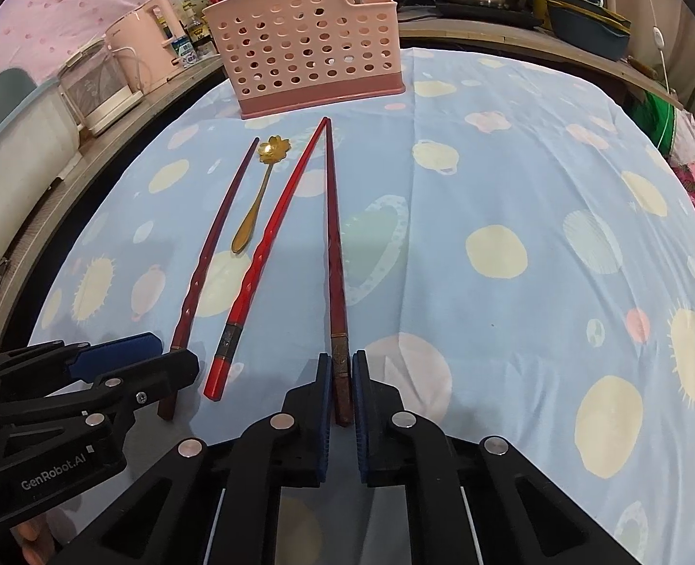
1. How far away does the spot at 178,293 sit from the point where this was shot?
about 164 mm
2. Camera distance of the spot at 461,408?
about 105 mm
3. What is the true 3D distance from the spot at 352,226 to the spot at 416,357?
about 81 mm
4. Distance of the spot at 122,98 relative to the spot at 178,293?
about 622 mm
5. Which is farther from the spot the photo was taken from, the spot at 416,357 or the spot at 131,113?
the spot at 131,113
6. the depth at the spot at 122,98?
about 418 mm
